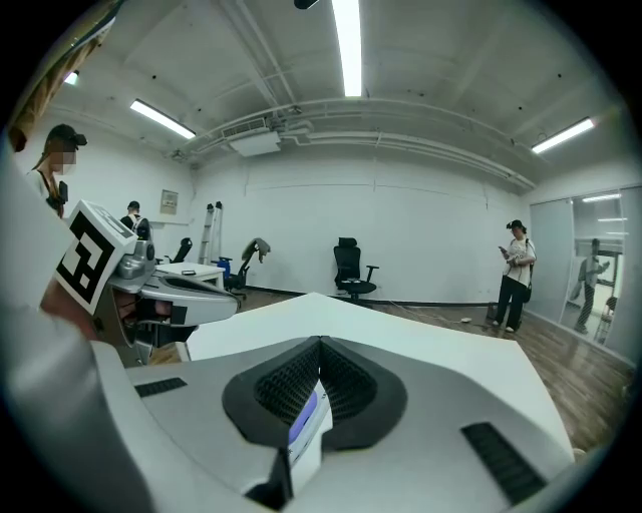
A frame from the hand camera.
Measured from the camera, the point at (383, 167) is 2.29 m away.
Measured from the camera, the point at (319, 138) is 1.98 m away.
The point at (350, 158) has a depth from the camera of 2.36 m.
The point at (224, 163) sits 2.72 m from the camera.
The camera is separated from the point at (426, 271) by 2.35 m.
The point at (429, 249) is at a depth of 2.31 m.
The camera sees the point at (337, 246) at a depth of 2.36 m.
